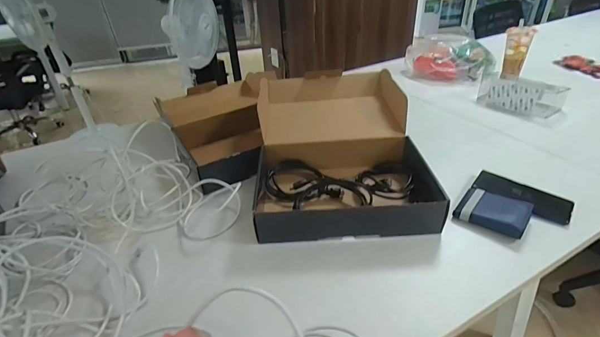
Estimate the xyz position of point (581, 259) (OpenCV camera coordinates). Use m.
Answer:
(1.168, 0.377, 1.380)

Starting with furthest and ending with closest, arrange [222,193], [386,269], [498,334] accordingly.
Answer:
1. [498,334]
2. [222,193]
3. [386,269]

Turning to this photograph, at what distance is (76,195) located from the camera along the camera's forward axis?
0.74m

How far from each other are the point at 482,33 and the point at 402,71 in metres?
0.85

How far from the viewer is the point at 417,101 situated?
1054 mm

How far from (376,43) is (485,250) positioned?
2017 millimetres

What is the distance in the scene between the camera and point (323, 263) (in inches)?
21.63

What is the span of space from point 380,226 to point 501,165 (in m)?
0.34

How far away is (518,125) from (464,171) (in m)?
0.34

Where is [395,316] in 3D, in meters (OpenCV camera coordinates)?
(0.135, 0.209, 0.467)

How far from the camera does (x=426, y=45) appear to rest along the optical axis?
4.297 feet

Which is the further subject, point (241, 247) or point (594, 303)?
point (594, 303)

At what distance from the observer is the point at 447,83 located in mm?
1204

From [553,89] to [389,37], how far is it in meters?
1.52

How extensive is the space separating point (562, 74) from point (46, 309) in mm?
1640

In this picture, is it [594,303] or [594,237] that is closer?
[594,237]

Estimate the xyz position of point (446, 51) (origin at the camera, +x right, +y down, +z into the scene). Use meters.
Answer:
(0.535, -0.430, 1.185)

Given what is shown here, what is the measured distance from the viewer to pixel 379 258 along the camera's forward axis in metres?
0.55

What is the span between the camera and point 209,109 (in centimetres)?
114.2

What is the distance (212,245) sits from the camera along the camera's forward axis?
23.55 inches

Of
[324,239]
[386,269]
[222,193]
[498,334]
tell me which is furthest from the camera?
[498,334]

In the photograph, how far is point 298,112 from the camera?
87.5cm

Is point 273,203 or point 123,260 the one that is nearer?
point 123,260
